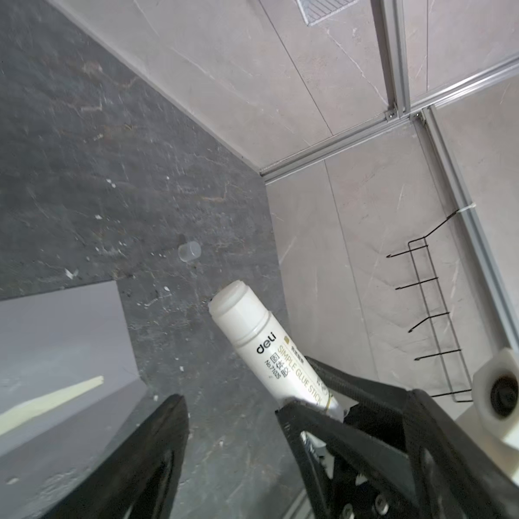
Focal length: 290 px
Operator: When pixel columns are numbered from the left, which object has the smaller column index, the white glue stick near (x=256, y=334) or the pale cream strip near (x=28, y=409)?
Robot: the pale cream strip
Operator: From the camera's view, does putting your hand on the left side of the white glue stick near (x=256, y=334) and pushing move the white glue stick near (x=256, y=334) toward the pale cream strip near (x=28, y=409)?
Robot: no
